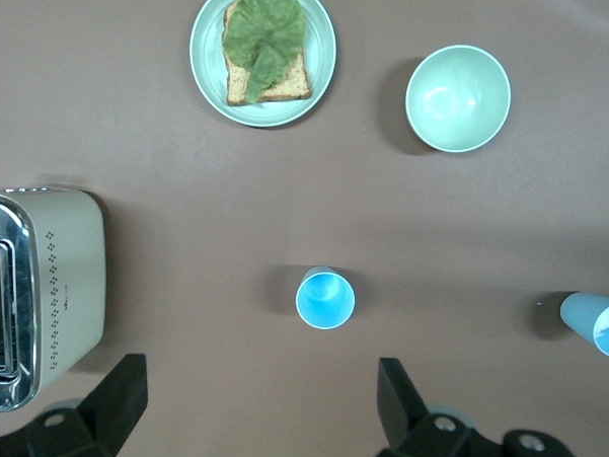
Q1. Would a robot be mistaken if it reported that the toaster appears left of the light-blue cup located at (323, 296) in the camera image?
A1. no

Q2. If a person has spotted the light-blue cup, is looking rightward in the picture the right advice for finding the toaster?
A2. no

